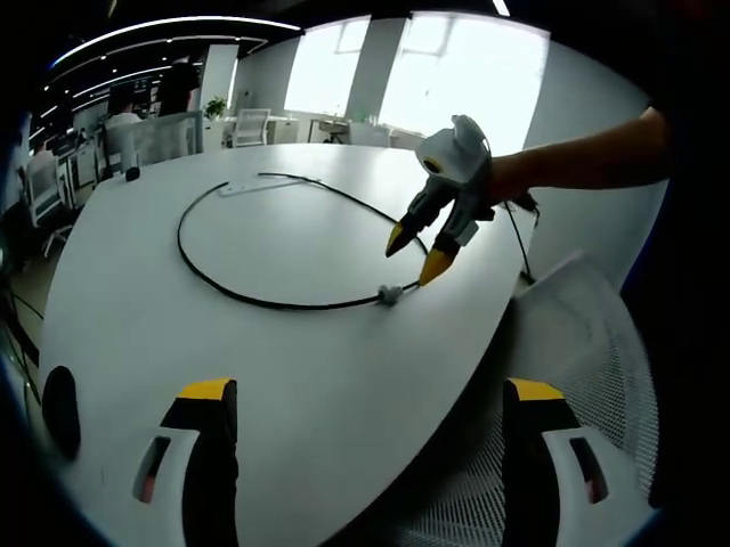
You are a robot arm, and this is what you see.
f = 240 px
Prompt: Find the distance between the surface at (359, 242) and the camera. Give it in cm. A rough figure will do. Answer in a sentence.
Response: It's 42 cm away.

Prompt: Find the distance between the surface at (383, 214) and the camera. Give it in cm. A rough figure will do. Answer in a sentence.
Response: It's about 54 cm away.

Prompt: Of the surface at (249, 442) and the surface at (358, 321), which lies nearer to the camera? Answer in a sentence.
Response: The surface at (249, 442) is nearer.

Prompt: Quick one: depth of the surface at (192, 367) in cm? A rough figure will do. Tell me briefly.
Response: Estimated at 18 cm.

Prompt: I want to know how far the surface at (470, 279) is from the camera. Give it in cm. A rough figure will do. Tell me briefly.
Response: About 41 cm.

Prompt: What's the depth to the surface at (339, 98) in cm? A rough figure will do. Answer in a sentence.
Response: I'd say 315 cm.

